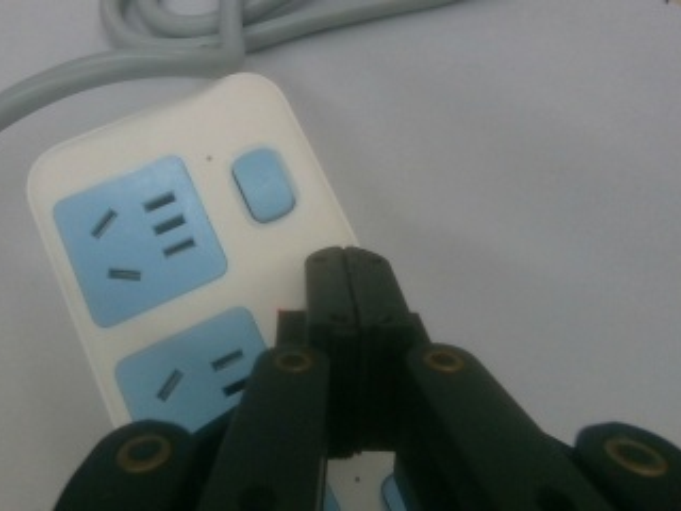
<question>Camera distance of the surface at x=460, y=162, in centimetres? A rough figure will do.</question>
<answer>approximately 15 centimetres</answer>
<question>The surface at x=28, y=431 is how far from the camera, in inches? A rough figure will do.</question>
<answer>approximately 5 inches</answer>
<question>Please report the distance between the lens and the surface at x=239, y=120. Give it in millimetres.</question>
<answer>approximately 118 millimetres</answer>
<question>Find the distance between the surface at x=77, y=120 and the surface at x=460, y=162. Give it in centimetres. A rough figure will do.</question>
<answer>approximately 12 centimetres</answer>
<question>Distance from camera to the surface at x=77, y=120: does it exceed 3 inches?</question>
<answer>yes</answer>
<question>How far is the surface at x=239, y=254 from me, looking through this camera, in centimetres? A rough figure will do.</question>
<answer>approximately 11 centimetres</answer>
